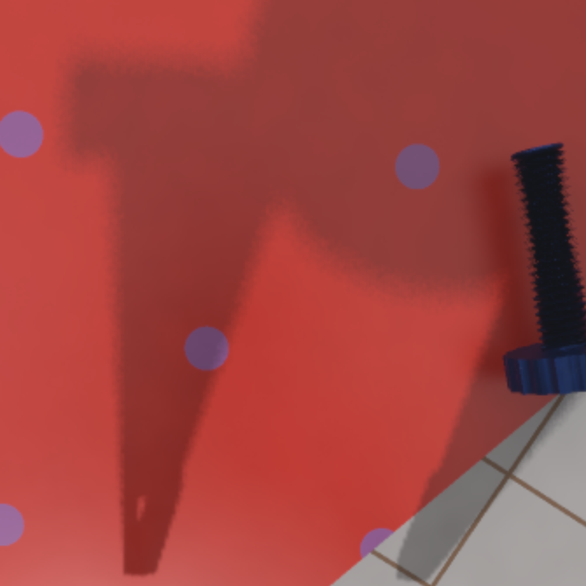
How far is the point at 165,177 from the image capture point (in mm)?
124

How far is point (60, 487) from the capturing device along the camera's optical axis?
123 millimetres

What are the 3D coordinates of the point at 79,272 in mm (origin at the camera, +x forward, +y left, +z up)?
(123, 35, 3)

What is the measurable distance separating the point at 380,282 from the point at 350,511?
1.55 inches

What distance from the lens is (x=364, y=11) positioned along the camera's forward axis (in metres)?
0.127

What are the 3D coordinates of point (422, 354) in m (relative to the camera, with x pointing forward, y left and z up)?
(0.128, -0.022, -0.010)

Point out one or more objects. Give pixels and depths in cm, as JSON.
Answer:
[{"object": "bolt", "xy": [560, 296], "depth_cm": 11.8}]

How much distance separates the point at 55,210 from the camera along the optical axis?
12.2cm

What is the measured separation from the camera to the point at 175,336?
4.89 inches

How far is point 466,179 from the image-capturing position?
0.128 m

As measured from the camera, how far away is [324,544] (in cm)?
12.7

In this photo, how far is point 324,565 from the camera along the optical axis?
127 millimetres
